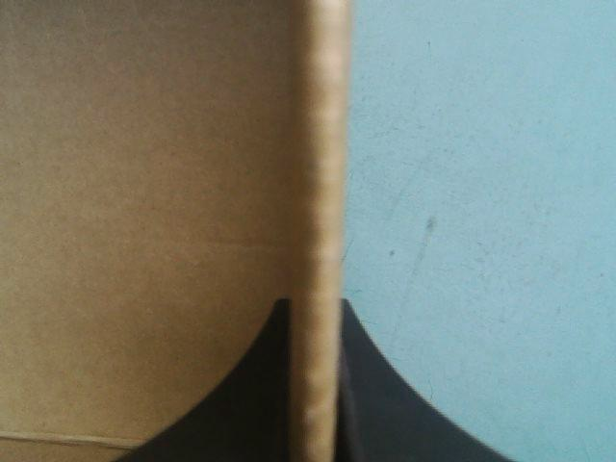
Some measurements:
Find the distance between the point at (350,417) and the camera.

about 2.8 inches

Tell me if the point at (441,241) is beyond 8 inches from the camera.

yes

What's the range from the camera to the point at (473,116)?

about 14.8 inches

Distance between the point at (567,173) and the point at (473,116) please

about 3.3 inches

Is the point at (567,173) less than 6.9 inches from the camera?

no

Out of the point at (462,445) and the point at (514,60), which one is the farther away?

the point at (514,60)

